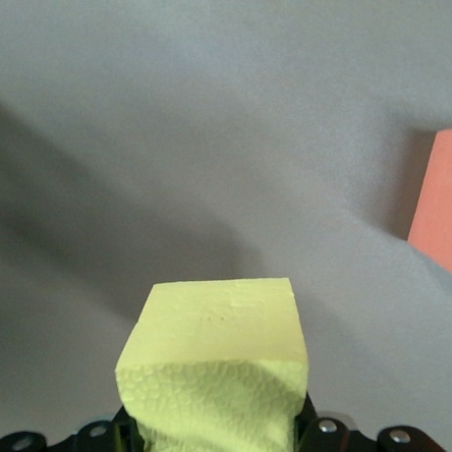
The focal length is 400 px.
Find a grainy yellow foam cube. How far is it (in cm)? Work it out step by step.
Pixel: (211, 372)
Endpoints: (117, 383), (306, 383)
Span in pixels = 306 - 117 = 189 px
Physical span: about 5.6 cm
Depth = focal length * physical span / span in pixels = 400 * 5.6 / 189 = 11.9 cm
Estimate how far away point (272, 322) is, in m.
0.130
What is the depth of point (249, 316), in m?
0.133
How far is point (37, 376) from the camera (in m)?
0.258
